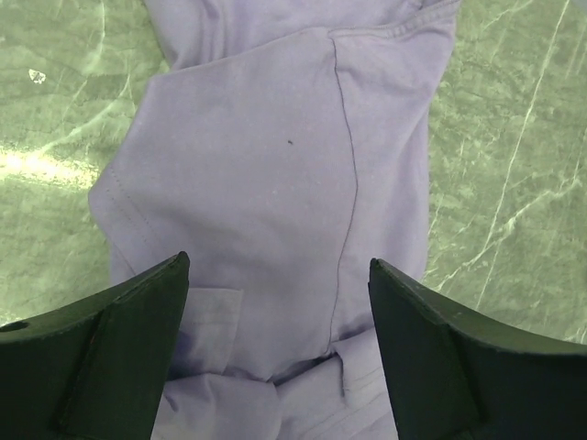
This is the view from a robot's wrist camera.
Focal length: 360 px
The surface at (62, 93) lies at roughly 0.185 m from the camera.
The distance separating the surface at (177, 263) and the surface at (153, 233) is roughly 0.064 m.
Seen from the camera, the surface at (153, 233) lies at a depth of 0.192 m.
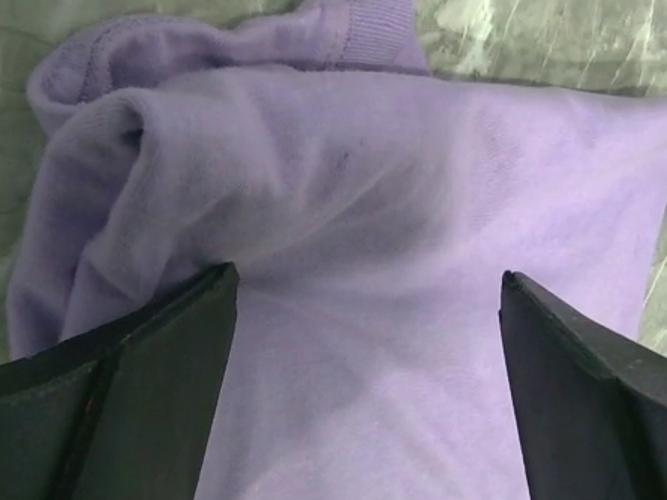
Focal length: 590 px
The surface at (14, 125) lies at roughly 0.120 m from the camera.
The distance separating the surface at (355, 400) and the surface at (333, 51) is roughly 0.103 m.
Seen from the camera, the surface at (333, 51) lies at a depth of 0.146 m.
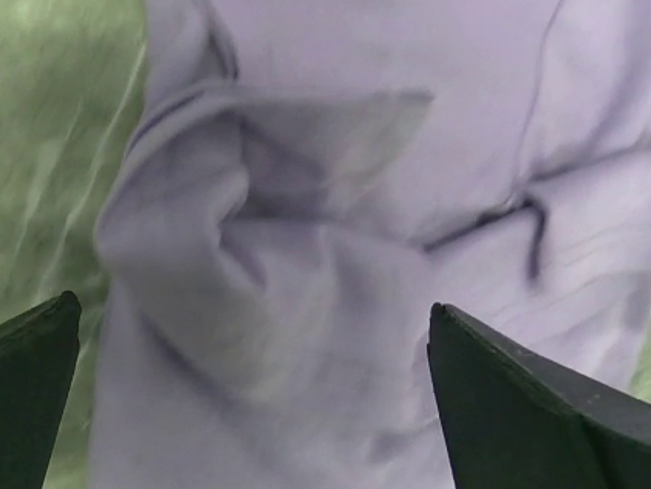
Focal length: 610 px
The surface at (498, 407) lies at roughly 0.105 m from the camera.
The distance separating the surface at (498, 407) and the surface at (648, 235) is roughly 0.179 m.
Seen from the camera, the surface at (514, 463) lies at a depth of 0.098 m.
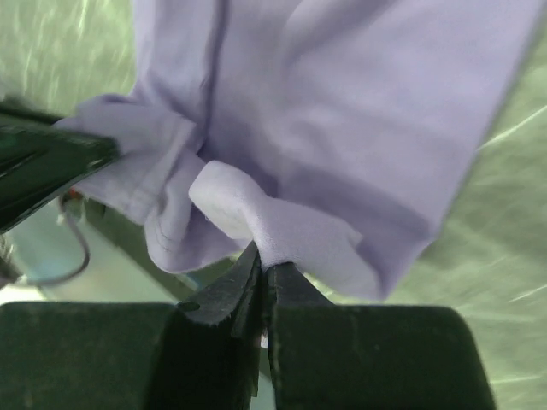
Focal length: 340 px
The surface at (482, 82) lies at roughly 0.144 m from the camera.
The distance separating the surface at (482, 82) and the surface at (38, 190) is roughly 0.220 m.
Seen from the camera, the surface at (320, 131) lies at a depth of 0.203 m.
